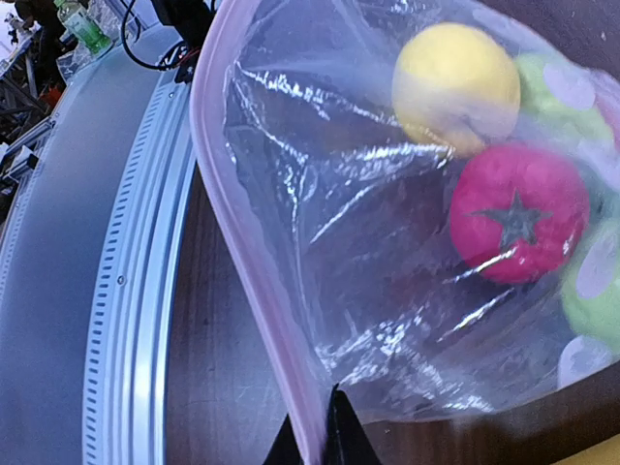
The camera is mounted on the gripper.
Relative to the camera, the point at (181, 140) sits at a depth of 37.3 centimetres.
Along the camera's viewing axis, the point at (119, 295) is 30.9 centimetres out.
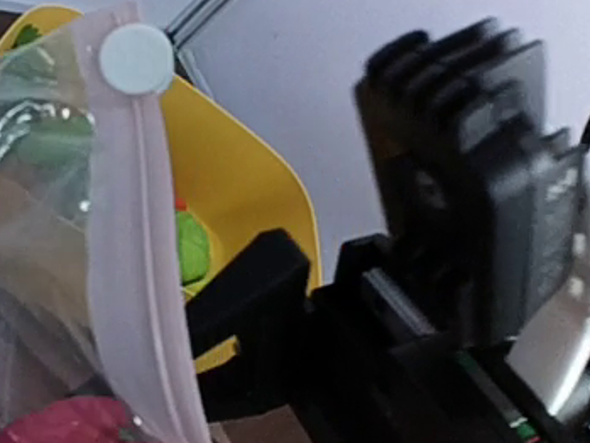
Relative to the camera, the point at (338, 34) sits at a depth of 68.7 centimetres.
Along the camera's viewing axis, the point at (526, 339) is 14.6 centimetres out.
